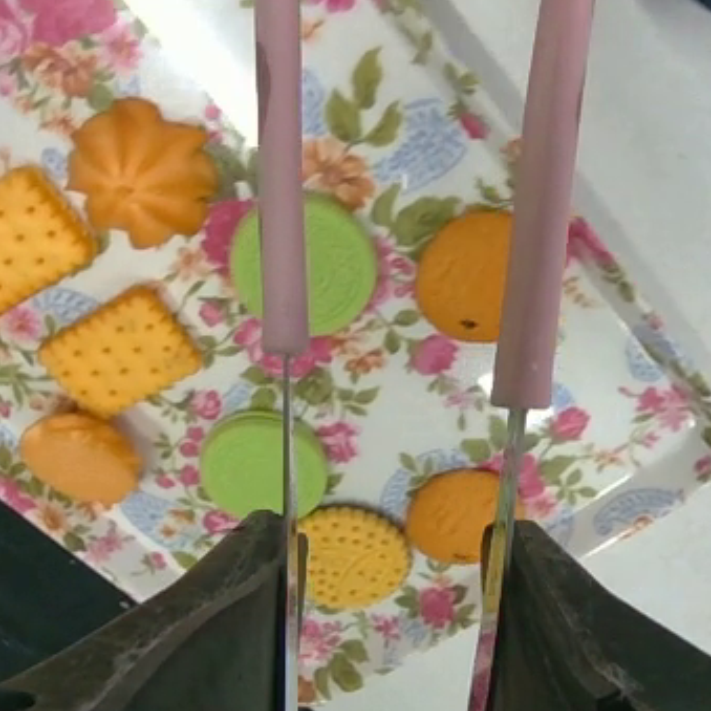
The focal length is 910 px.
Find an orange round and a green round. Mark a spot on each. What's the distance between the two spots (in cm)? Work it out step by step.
Orange round: pixel (462, 277), depth ≈ 27.7 cm
Green round: pixel (338, 242), depth ≈ 27.0 cm
Gap across the image ≈ 3.8 cm
Depth gap = 27.7 - 27.0 = 0.7 cm
Total distance = √(gap across the image² + depth gap²) = √(3.8² + 0.7²) = 3.9 cm
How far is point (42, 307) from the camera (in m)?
0.292
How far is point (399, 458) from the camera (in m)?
0.322
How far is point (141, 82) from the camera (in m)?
0.254
